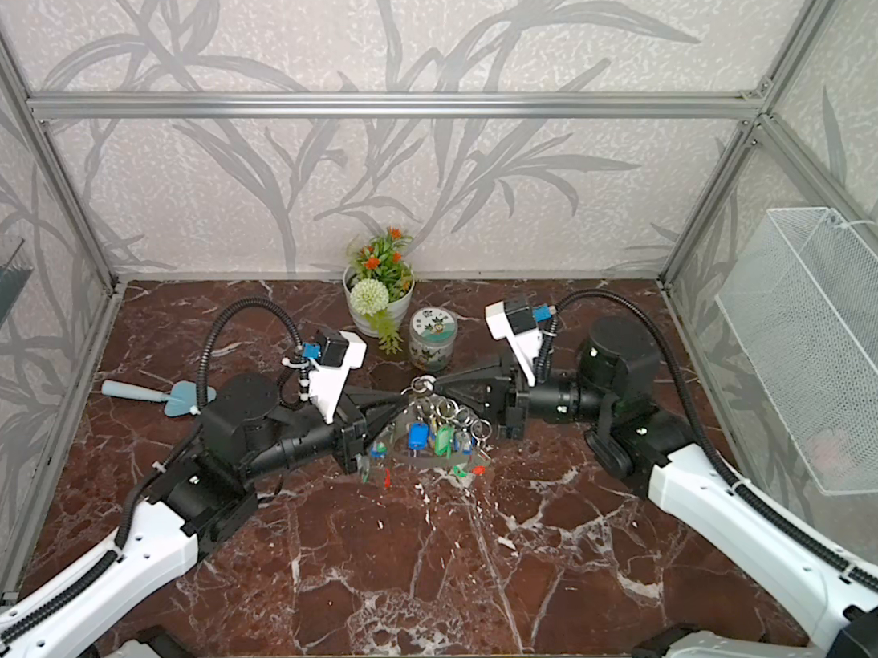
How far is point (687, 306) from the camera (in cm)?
124.6
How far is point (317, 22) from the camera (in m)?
0.895
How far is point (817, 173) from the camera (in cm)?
86.8
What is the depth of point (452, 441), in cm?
69.5
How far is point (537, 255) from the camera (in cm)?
126.1
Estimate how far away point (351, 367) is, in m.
0.606
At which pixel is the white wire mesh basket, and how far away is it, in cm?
(859, 418), 78.4 cm
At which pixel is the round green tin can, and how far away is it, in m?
(432, 328), 1.040 m
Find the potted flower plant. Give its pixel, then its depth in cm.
(378, 279), 102.6 cm
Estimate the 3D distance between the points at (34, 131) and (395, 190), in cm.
62.8
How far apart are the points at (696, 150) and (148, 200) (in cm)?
102.0
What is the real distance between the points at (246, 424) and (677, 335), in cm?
95.9
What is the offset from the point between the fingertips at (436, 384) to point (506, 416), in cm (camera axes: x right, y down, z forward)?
6.7, 2.8, -5.5
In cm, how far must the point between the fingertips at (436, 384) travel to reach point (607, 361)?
18.9
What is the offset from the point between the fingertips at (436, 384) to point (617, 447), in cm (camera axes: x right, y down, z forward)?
16.9, 5.4, -9.5
